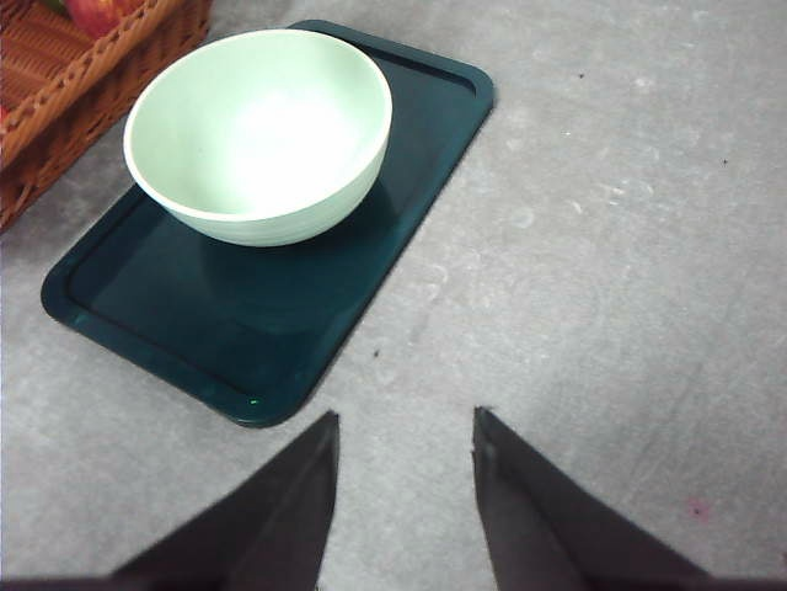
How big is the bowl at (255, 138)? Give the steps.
Real size: about 12.6 cm
Opposite edges: (130, 113), (382, 155)
Size in pixels = sqrt((382 - 130)^2 + (155 - 113)^2) = 255 px
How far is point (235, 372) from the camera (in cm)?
27.2
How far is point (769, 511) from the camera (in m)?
0.237
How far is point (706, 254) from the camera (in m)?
0.301
